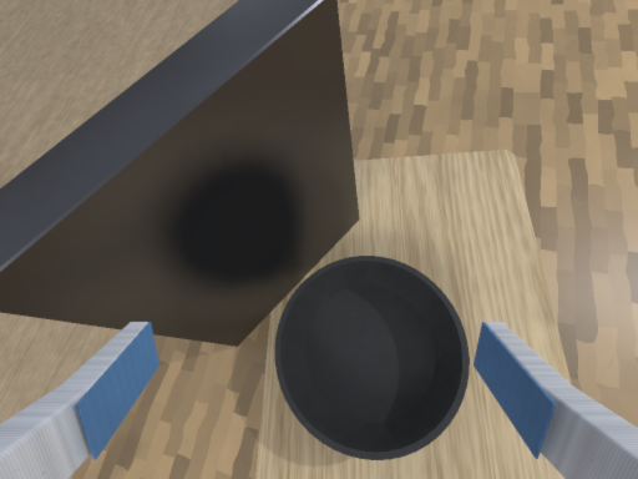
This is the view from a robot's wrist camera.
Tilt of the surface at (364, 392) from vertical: 90 degrees
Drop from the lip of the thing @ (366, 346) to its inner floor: 4.4 cm
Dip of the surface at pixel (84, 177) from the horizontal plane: 0 degrees
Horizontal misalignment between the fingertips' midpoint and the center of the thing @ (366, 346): 1.5 cm
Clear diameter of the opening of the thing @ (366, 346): 13.9 cm
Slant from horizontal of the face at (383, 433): 68 degrees
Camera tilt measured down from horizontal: 66 degrees
